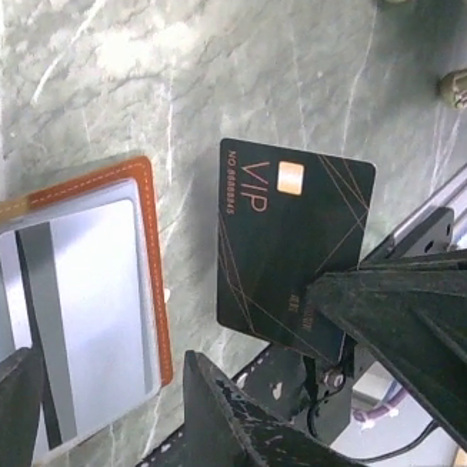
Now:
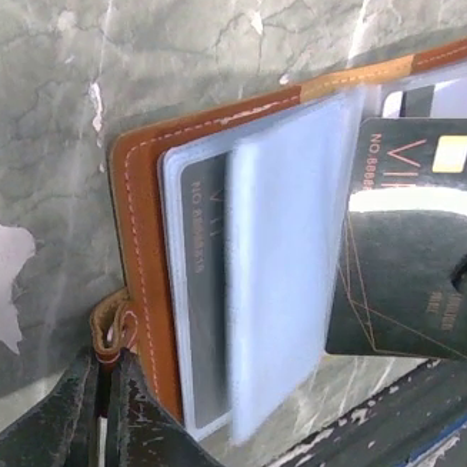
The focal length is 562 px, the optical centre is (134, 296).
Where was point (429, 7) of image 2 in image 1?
[73, 134]
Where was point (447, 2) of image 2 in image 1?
[92, 125]
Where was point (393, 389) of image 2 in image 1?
[165, 447]
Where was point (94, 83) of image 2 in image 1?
out of view
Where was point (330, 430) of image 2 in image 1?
out of view
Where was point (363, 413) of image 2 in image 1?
out of view
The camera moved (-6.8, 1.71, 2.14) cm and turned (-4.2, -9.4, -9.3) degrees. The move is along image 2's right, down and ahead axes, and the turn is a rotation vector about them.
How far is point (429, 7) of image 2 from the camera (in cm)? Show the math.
Match in image 1: (73, 134)
Lens distortion: small
Corrected for the turn = (73, 134) rotated by (4.2, 9.4, 9.3) degrees = (196, 88)
Parallax in x = 196 - 429 = -233 px
Pixels from centre = 196 - 134 = 62 px
Depth = (focal length × move right - pixels from centre × move ahead) / parallax = (562 × (-6.8) - 62 × 2.14) / (-233) = (-3821.6 - 132.68) / (-233) = -3954.28 / (-233) = 17.0 cm
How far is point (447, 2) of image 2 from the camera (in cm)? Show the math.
Match in image 1: (92, 125)
Lens distortion: too large to triangulate
Depth by eye ≈ 17.0 cm
